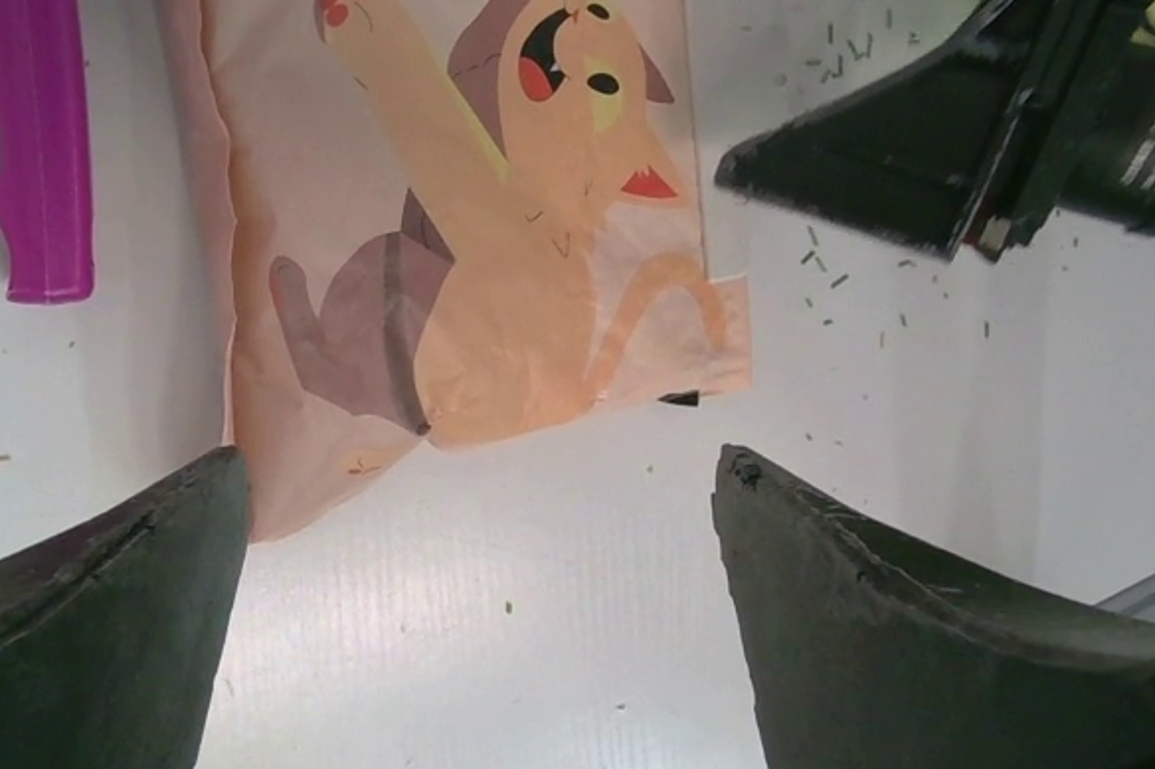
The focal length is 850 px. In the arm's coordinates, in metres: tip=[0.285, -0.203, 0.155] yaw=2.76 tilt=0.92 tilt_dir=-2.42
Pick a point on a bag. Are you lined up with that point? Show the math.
Bag: pixel (430, 42)
Where the gripper would land, going straight down: (287, 395)
Error right in the picture ~ 0.045 m
Error up in the picture ~ 0.104 m
Picture right, in the arm's axes = (cos(yaw), sin(yaw)) = (cos(2.76), sin(2.76)) = (-0.928, 0.372)
Picture up, in the arm's axes = (-sin(yaw), cos(yaw)) = (-0.372, -0.928)
Move = error right * picture right + error up * picture up = 0.045 * (-0.928, 0.372) + 0.104 * (-0.372, -0.928) = (-0.080, -0.080) m
Goal = tip + move = (0.285, -0.203) + (-0.080, -0.080) = (0.205, -0.283) m
Length of the move = sqrt((-0.080)**2 + (-0.080)**2) = 0.113 m
Lined up (within 0.02 m)? 0.113 >= 0.02, so no
